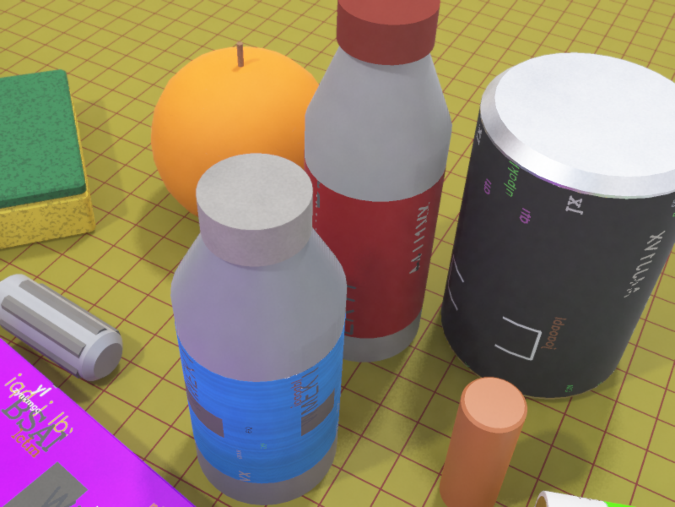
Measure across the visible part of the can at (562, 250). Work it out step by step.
Physical size ~ 12.5 cm
Edges: (534, 397), (600, 55)
Apparent size = sqrt((600 - 534)**2 + (397 - 55)**2) = 348 px
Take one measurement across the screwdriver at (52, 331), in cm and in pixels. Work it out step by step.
Physical size ~ 2.2 cm
Edges: (40, 352), (72, 301)
Apparent size = sqrt((72 - 40)**2 + (352 - 301)**2) = 60 px
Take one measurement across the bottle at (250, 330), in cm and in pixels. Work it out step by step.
Physical size ~ 4.8 cm
Edges: (178, 341), (344, 316)
Apparent size = sqrt((344 - 178)**2 + (341 - 316)**2) = 168 px
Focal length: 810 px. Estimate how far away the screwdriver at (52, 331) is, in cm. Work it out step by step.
Distance from the camera = focal length * physical size / apparent size = 810 * 2.2 / 60 = 29.7 cm
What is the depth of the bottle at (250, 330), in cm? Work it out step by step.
Distance from the camera = focal length * physical size / apparent size = 810 * 4.8 / 168 = 23.1 cm
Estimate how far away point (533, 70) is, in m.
0.27
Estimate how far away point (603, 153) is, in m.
0.24
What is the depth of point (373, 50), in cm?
23.3
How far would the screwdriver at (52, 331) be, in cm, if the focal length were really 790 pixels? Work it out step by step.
Distance from the camera = focal length * physical size / apparent size = 790 * 2.2 / 60 = 29.0 cm
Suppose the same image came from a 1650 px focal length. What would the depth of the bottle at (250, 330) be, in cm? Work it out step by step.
Distance from the camera = focal length * physical size / apparent size = 1650 * 4.8 / 168 = 47.1 cm
